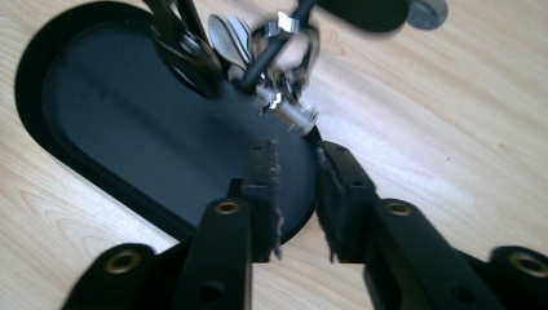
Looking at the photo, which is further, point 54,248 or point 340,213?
point 54,248

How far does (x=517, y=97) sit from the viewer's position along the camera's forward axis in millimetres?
276

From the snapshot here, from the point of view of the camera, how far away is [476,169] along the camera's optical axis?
264 mm

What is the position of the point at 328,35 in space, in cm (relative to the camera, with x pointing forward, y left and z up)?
(28.7, -5.7, 12.2)

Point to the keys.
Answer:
(284,97)

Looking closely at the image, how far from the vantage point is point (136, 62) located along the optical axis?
0.911 feet

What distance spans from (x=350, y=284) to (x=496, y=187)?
0.165 meters

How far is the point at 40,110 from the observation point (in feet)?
0.878

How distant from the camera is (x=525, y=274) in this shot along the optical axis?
0.054 metres

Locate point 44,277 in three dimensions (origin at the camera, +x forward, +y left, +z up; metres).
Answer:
(0.250, 0.205, -0.110)

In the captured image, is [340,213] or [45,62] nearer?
[340,213]

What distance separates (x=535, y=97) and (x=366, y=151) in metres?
0.179

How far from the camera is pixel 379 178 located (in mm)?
263

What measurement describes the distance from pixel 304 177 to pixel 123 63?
211 mm

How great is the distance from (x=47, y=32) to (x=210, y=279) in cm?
31.7

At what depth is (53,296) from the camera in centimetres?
24.7

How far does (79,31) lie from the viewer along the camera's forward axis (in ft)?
0.905

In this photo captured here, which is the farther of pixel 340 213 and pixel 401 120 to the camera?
pixel 401 120
